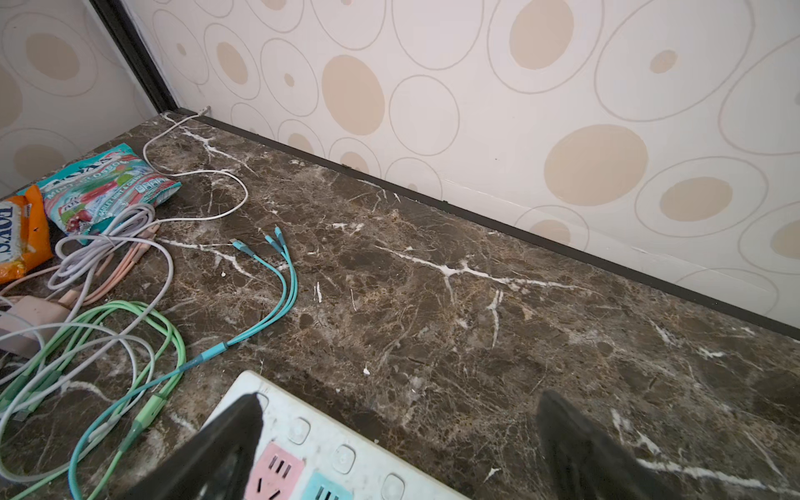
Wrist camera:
Q1. Tell me the distance from the viewpoint to the power strip.
A1. ~213 millimeters.

Q2. To center the gripper's aim on the power strip, which vertical direction in the camera picture?
A2. Down.

Q3. How big is the sideways gap from the hand to the power strip, and which way?
A3. 63 millimeters left.

